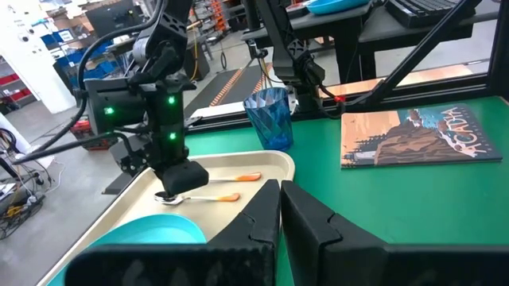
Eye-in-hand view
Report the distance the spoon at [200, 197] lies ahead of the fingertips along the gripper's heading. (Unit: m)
approximately 0.320m
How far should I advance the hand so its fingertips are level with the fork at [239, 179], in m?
approximately 0.339m
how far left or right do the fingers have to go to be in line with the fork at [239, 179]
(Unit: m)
0.043m to the left
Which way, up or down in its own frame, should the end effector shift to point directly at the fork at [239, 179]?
down
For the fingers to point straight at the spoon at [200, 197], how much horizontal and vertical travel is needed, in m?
0.117m to the left, then 0.199m down
